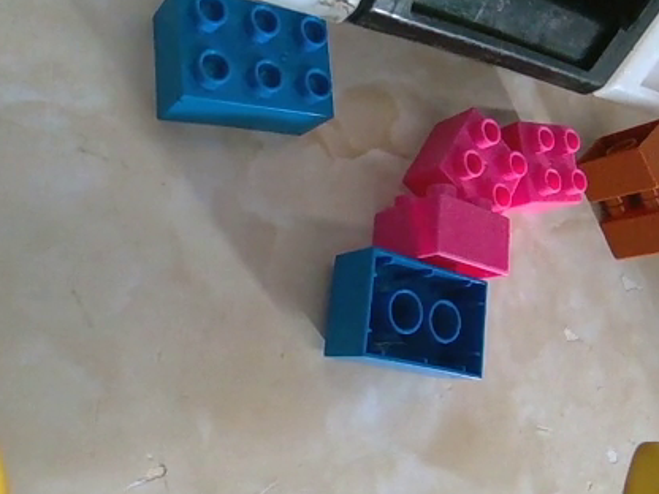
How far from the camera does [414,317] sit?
187 mm

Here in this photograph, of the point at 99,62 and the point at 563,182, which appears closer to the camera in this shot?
the point at 99,62

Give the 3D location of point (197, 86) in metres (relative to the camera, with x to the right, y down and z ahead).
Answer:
(-0.034, -0.041, 0.159)

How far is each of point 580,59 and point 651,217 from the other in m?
0.078

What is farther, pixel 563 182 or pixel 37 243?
pixel 563 182

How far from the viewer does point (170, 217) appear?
17.1 centimetres

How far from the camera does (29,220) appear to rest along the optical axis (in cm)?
15.0

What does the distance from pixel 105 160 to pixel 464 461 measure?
154mm

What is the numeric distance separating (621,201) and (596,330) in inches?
2.28

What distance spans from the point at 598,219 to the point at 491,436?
0.118 meters

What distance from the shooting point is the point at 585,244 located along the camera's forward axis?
0.277m

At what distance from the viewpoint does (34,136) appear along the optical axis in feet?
0.504

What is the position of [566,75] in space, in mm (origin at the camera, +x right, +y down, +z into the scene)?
(88, -64, 234)

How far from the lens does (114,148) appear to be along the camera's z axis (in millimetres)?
165

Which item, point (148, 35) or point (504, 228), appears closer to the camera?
point (148, 35)

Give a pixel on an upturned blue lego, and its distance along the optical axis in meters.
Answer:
(409, 315), 0.188 meters

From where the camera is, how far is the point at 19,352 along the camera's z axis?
14.5cm

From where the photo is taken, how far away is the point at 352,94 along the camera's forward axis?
0.215 m
